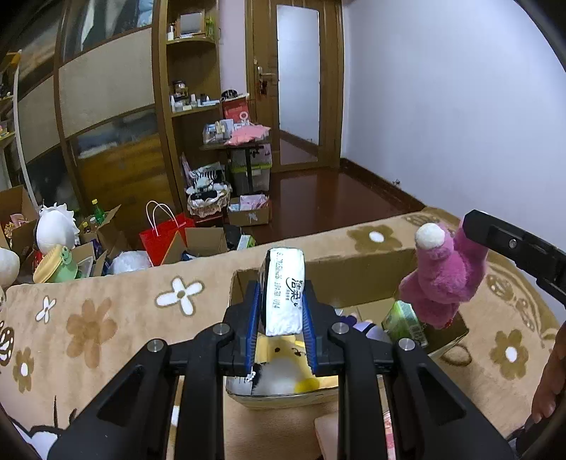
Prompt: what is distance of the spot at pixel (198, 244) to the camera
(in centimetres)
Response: Approx. 82.4 cm.

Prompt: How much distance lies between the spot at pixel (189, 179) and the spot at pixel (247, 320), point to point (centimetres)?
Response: Approx. 132.3 cm.

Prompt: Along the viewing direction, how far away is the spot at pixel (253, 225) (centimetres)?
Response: Approx. 129.4 cm.

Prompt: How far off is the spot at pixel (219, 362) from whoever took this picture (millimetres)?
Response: Approx. 64 mm.

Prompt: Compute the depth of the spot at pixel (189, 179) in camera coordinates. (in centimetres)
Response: Approx. 124.0 cm.

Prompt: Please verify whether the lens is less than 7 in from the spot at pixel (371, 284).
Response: No.

